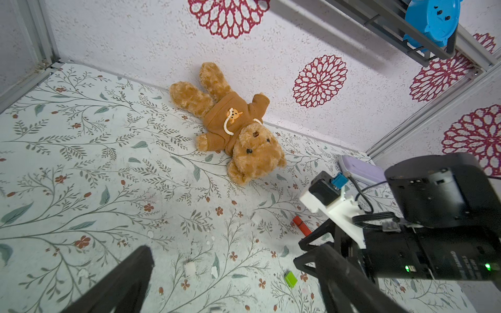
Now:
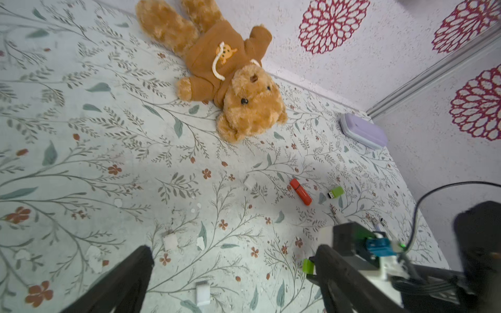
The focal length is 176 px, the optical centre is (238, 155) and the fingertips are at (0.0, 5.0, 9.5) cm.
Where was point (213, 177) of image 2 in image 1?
[224, 214]
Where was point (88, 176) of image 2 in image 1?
[129, 212]
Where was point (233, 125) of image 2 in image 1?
[240, 170]
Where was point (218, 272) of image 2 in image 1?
[229, 299]
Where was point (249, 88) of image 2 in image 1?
[252, 141]
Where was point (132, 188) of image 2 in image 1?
[161, 222]
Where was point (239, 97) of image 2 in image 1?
[245, 148]
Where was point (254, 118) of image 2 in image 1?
[257, 164]
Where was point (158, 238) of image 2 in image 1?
[180, 265]
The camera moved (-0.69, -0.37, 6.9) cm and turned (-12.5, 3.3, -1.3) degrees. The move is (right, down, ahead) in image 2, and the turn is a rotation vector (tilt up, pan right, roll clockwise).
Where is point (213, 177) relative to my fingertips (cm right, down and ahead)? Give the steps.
Match in image 1: (224, 214)
Lens distortion: small
Corrected for the turn = (224, 214) rotated by (12.5, -3.3, 1.3) degrees = (214, 173)
Shift in y = 173 - 177 = -4 px, too small to triangulate
Estimated depth ≈ 29.2 cm
Right of the camera ≈ -4.2 cm
Down from the camera ≈ 3.5 cm
Offset = (right, down, depth) - fingertips = (-4.2, 3.5, 29.2) - (0.0, 5.0, 9.5) = (-4.2, -1.5, 19.7) cm
If I closed now, would that point be between the fingertips? no
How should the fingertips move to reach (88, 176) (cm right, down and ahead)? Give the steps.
Match in image 1: (129, 212)
Lens distortion: small
Corrected for the turn = (129, 212) rotated by (12.5, -3.3, 1.3) degrees = (119, 171)
Shift in x = 119 - 88 = 31 px
Pixels from centre = 119 - 238 = -119 px
Depth = (focal length × move right - pixels from centre × move ahead) / shift = (176 × (-0.69) - (-119) × 6.9) / 31 = (-121.44 - (-821.1)) / 31 = 699.66 / 31 = 22.6 cm
Right of the camera = (x - centre x) × depth / focal length = (88 - 238) × 22.6 / 176 = -19.3 cm
Down from the camera = (y - centre y) × depth / focal length = (176 - 155) × 22.6 / 176 = 2.7 cm
Offset = (right, down, depth) - fingertips = (-19.3, 2.7, 22.6) - (0.0, 5.0, 9.5) = (-19.3, -2.3, 13.1) cm
If I closed now, would that point be between the fingertips? no
